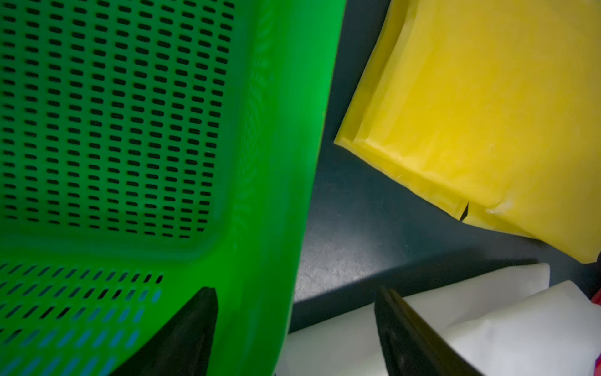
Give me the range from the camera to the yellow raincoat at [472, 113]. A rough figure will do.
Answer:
roughly 16 cm
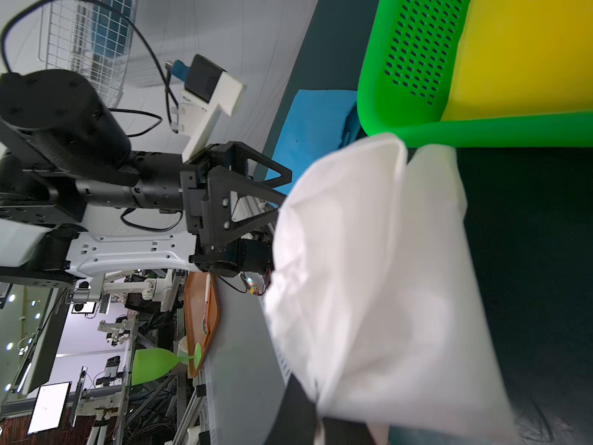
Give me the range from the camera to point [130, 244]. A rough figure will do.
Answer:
roughly 41 cm
